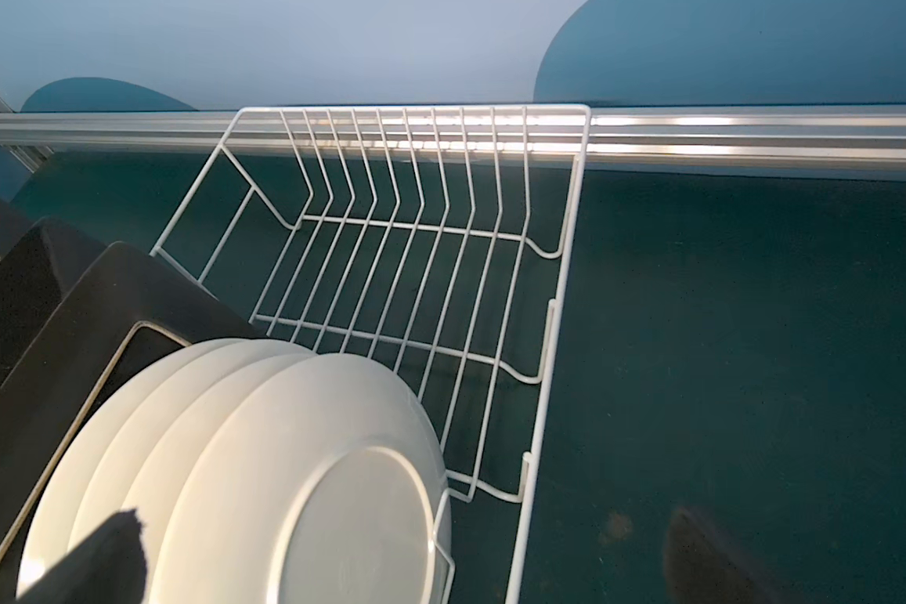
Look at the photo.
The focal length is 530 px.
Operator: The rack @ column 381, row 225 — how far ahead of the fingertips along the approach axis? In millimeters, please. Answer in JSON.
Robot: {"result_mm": 404}
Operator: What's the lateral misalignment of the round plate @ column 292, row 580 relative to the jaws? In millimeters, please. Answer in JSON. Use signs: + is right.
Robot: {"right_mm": -43}
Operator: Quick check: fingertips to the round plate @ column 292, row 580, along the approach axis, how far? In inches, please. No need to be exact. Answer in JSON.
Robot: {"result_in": 3}
